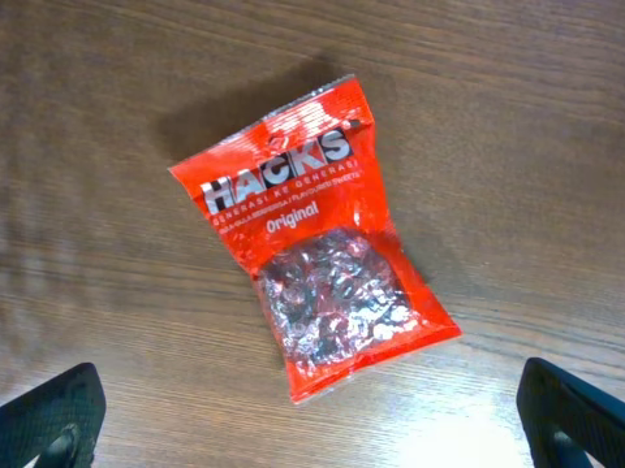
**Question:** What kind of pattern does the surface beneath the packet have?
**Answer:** Wood grain

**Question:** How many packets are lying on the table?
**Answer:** There is one packet.

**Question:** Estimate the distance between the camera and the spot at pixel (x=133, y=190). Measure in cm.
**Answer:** Close to 26 cm.

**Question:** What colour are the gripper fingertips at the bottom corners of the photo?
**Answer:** Black

